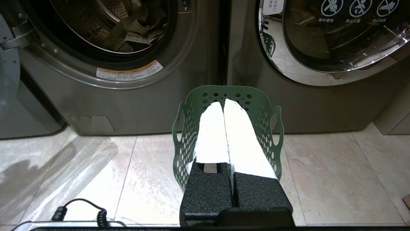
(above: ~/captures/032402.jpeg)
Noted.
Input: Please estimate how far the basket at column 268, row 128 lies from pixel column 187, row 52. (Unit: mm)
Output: Just about 353mm.
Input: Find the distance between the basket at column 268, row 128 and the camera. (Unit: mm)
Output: 643mm or so.
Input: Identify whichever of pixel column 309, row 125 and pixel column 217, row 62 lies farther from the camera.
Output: Pixel column 309, row 125 is deeper.
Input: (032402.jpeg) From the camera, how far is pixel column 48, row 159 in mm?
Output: Estimated at 896mm.
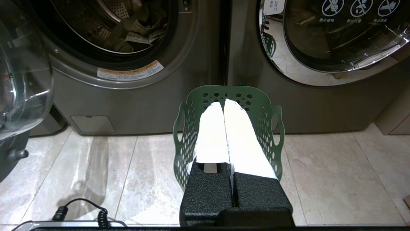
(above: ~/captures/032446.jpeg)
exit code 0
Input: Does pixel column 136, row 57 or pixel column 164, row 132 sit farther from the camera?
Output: I think pixel column 164, row 132.
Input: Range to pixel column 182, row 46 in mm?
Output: Its depth is about 664mm.
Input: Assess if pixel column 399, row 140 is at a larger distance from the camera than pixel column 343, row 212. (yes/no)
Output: Yes
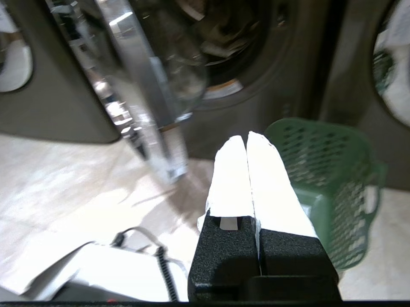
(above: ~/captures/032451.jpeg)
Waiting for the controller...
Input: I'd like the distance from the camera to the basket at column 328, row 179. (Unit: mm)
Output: That's 876mm.
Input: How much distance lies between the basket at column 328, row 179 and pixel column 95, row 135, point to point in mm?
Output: Straight line: 914mm.
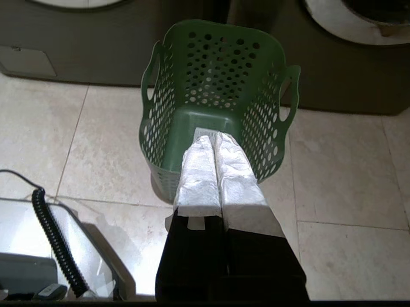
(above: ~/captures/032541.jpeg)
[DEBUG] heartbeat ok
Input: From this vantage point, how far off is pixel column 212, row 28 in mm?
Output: I'd estimate 647mm.
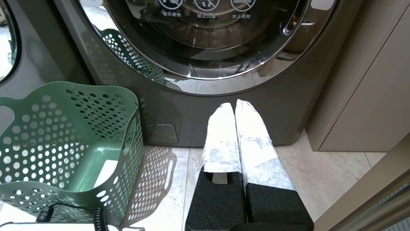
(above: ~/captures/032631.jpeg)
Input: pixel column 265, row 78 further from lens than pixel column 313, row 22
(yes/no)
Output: Yes
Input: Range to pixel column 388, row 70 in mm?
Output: 563mm.
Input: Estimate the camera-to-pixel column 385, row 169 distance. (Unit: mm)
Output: Its depth is about 352mm.
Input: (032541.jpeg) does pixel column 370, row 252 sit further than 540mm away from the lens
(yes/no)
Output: Yes
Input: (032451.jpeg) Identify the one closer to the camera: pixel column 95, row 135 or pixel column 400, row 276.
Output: The nearer one is pixel column 400, row 276.
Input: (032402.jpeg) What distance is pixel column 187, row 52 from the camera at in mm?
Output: 680mm, roughly.
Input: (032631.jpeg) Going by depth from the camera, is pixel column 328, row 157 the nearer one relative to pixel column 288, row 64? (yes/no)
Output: No
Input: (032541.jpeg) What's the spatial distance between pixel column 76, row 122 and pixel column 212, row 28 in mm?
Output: That's roughly 491mm.
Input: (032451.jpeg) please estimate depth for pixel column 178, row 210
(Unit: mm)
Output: It's about 966mm away.
